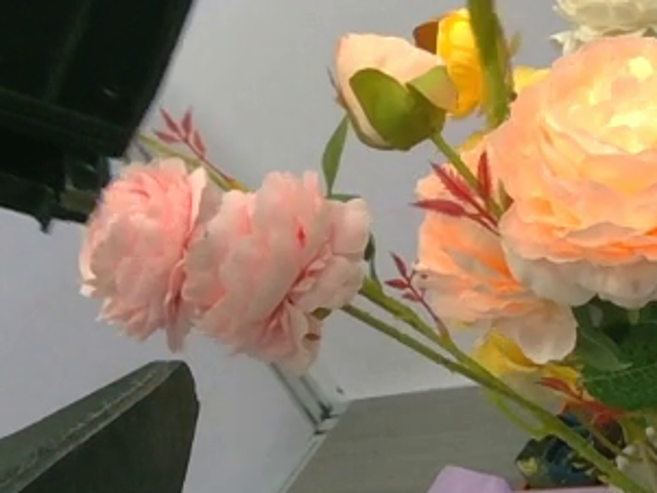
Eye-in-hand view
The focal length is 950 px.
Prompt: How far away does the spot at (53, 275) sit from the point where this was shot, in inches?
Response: ~42.5 inches

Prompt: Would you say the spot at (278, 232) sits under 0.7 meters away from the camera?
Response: yep

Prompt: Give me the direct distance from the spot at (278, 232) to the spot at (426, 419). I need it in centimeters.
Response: ~77.3 centimeters

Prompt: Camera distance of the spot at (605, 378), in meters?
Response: ~0.291 meters

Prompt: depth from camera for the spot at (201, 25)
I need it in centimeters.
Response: ~102.8 centimeters

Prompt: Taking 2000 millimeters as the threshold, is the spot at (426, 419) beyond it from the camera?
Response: nope

